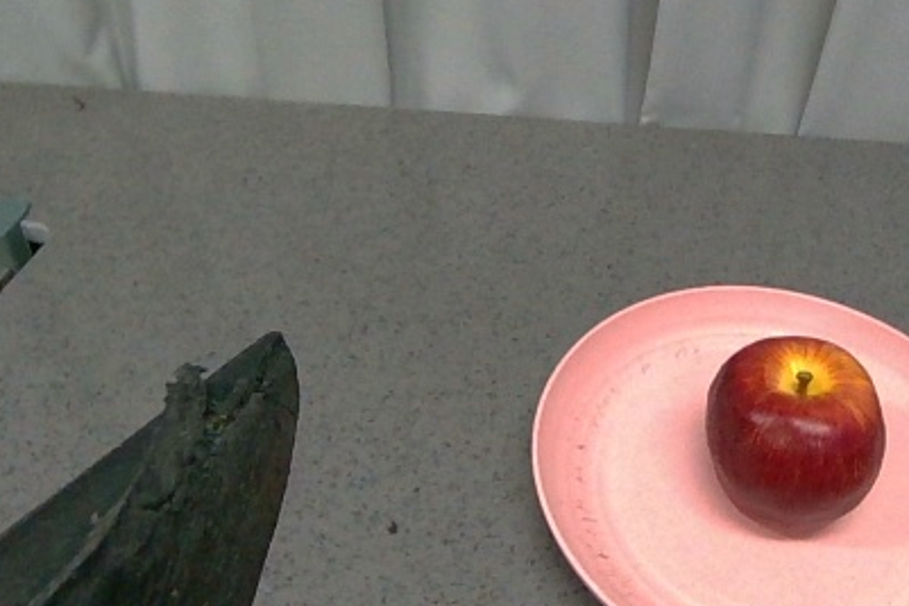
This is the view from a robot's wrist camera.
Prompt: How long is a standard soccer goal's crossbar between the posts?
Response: About 7.32 metres

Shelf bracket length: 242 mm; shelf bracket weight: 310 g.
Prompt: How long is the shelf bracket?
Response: 242 mm

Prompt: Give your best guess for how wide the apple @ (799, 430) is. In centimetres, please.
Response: Roughly 7.4cm.

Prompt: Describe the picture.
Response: A red apple sits on a pink plate on a speckled grey surface, with a dark, worn gripper finger at the lower left, part of a teal object at the left edge and a pale curtain behind.

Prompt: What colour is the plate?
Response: The plate is pink.

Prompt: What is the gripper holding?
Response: The gripper doesn't appear to be holding anything.

